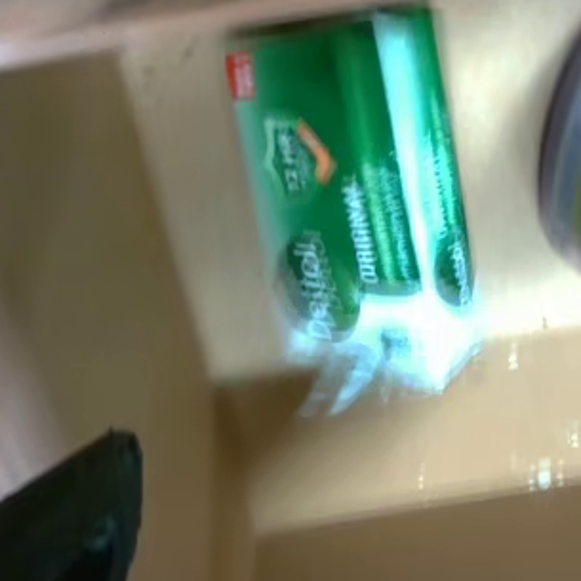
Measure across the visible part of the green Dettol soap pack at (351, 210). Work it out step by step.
Actual size ≈ 5.3 cm
Edge pixels: (260, 226), (460, 192)
Size in the image = √((460 − 260)² + (226 − 192)²) = 203 px
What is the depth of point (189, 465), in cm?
17.8
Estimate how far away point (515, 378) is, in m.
0.219
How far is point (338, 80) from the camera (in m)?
0.144
